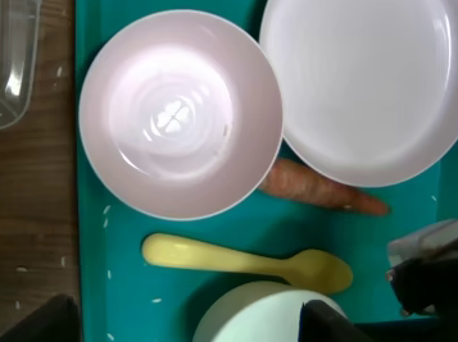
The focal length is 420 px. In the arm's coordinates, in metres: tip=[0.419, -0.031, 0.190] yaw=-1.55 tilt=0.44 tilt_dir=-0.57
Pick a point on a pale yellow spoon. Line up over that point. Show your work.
Pale yellow spoon: at (313, 270)
Spot straight below the gripper: (125, 204)
Gap right in the picture: about 0.146 m
Gap up in the picture: about -0.065 m
Picture right, in the arm's axes = (cos(yaw), sin(yaw)) = (cos(-1.55), sin(-1.55)) = (0.021, -1.000)
Picture up, in the arm's axes = (-sin(yaw), cos(yaw)) = (1.000, 0.021)
Move = gap right * picture right + gap up * picture up = 0.146 * (0.021, -1.000) + (-0.065) * (1.000, 0.021) = (-0.062, -0.147) m
Goal = tip + move = (0.419, -0.031) + (-0.062, -0.147) = (0.357, -0.178) m
Distance to move = sqrt((-0.062)^2 + (-0.147)^2) = 0.160 m
Lined up before the move (within 0.02 m)? 0.160 >= 0.02, so no
